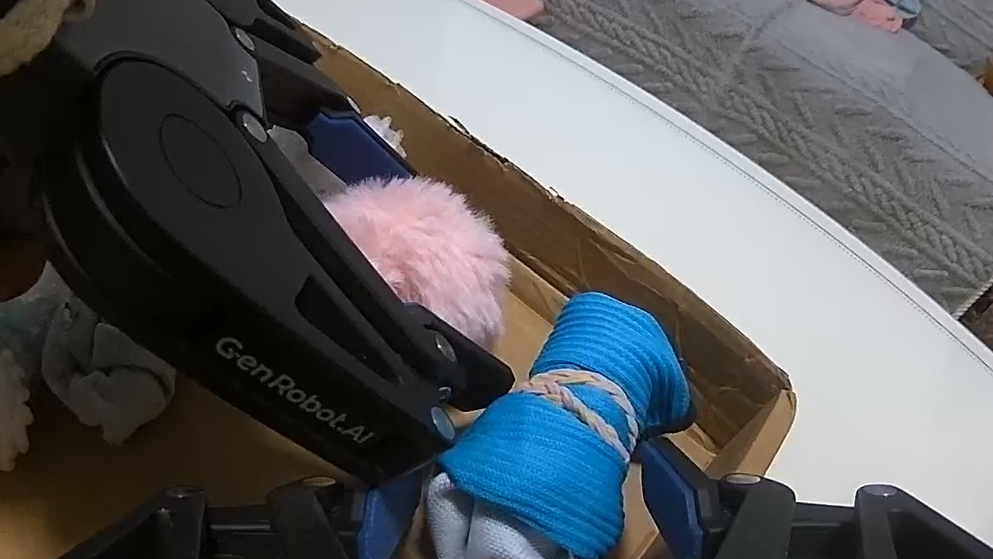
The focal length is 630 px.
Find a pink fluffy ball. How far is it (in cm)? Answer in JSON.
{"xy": [439, 252], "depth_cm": 17.4}
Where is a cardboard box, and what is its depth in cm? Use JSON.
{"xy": [68, 496], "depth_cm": 14.5}
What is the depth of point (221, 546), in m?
0.081
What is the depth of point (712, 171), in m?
0.352
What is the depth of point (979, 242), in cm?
82.8
